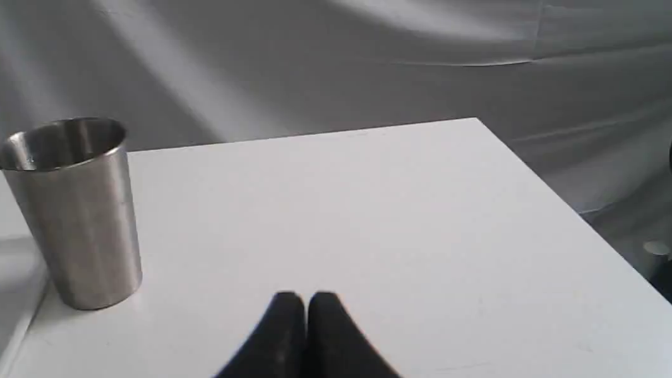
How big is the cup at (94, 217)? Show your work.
True size ≈ 14.2 cm
Edge pixels: (46, 124), (134, 292)
Apparent size = sqrt((134 - 46)^2 + (292 - 124)^2) = 190 px
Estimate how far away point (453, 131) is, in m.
0.697
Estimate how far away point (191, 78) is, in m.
1.155
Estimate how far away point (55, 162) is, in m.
0.431
